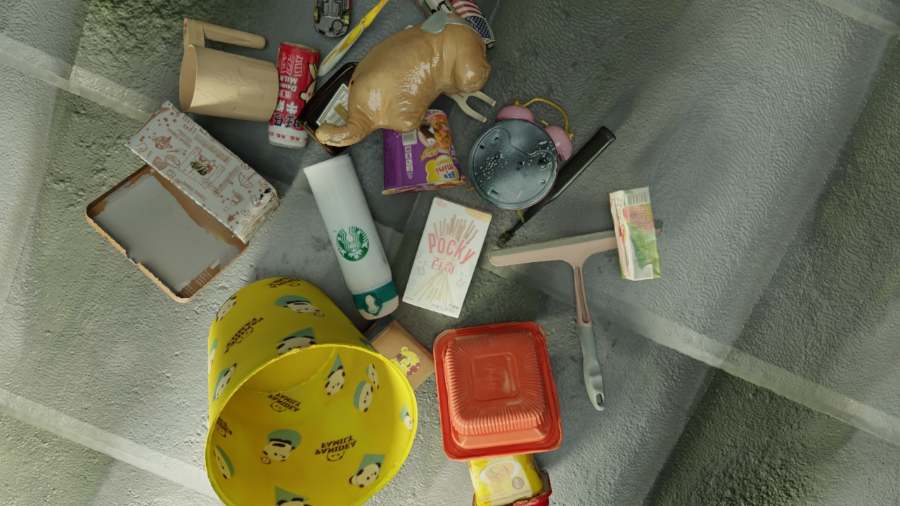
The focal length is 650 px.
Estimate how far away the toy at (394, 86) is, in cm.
77.5
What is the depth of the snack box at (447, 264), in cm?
90.7
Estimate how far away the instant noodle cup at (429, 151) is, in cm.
84.7
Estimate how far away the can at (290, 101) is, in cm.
85.9
